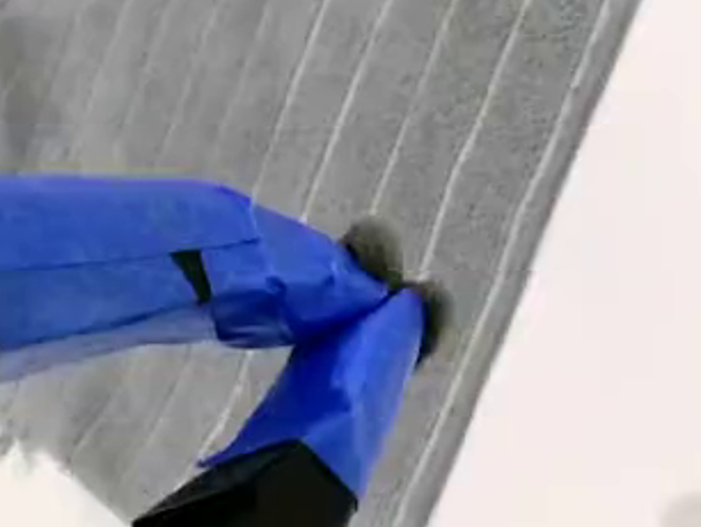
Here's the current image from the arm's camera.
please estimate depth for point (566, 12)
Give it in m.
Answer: 0.275 m
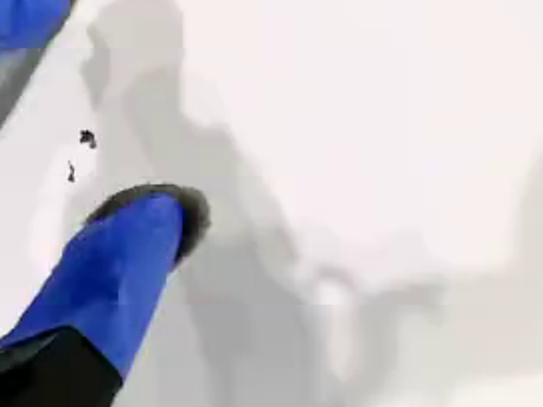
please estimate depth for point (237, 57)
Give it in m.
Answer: 0.159 m
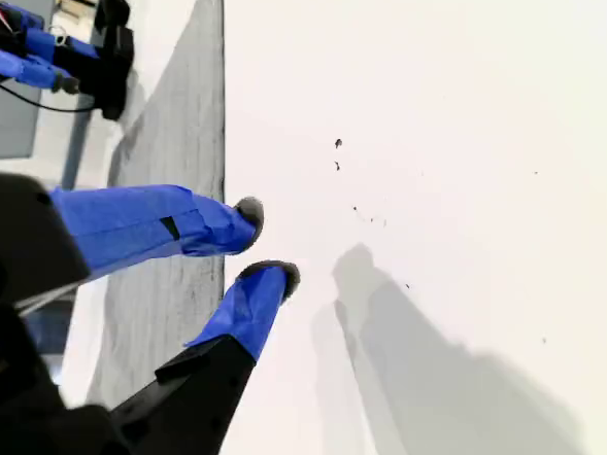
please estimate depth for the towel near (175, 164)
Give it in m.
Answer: 0.351 m
